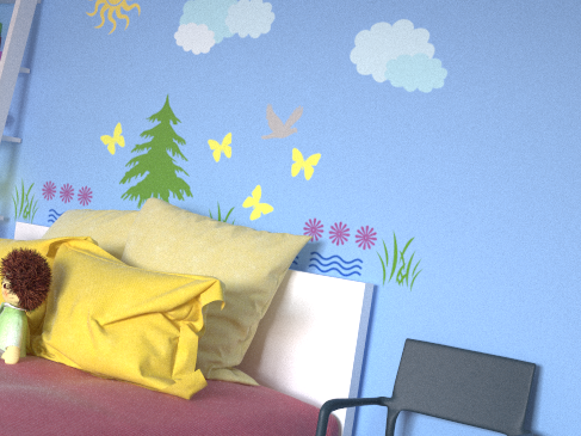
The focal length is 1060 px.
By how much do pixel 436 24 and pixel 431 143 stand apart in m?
0.35

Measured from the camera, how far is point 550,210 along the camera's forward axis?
114 inches

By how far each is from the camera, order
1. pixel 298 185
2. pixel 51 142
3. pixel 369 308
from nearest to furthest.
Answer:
1. pixel 369 308
2. pixel 298 185
3. pixel 51 142

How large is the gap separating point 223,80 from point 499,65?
3.26 feet

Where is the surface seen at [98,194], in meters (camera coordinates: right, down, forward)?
(-0.70, -0.09, 3.88)

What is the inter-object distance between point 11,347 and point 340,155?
115 cm

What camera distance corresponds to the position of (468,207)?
3.03 metres

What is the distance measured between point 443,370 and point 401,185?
0.57 metres

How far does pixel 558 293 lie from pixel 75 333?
1.31 meters

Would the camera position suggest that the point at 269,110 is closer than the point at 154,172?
Yes

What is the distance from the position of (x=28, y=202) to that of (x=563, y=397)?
2225mm

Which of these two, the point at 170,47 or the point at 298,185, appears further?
the point at 170,47

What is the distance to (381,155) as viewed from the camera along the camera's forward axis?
3.21 meters

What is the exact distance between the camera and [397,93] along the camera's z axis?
3198mm

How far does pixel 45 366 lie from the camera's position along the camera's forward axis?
2.83 metres

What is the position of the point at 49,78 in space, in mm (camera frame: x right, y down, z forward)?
(-919, -530, 4075)

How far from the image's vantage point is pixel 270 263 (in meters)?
3.14

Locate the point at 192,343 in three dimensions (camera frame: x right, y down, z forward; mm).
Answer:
(-264, 338, 2835)

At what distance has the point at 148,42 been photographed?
149 inches

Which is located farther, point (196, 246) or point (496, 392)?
point (196, 246)

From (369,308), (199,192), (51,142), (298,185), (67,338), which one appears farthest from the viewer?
(51,142)

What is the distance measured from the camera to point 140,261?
10.5ft

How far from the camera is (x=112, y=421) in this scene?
243cm
